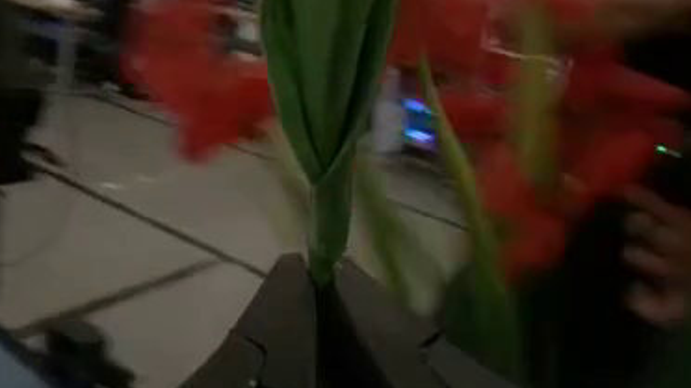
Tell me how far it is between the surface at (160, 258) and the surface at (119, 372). About 2.27 m, straight-line.
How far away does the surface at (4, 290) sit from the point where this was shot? Around 2.04 m.
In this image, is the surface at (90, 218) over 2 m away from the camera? yes
